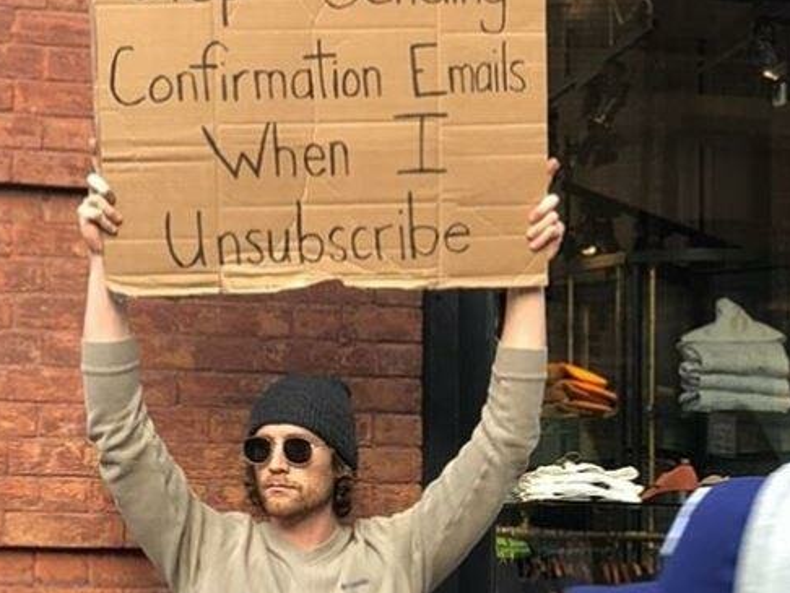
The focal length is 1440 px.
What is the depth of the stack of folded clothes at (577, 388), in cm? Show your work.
Opposite edges: (546, 394), (617, 394)
Actual span ≈ 29.1 cm
Span in the image = 617 − 546 = 71 px
Depth = focal length × actual span / span in the image = 1440 × 29.1 / 71 = 590.2 cm
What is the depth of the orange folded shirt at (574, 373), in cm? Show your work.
Opposite edges: (547, 375), (607, 380)
Actual span ≈ 24.8 cm
Span in the image = √((607 − 547)² + (380 − 375)²) = 60 px
Depth = focal length × actual span / span in the image = 1440 × 24.8 / 60 = 595.2 cm
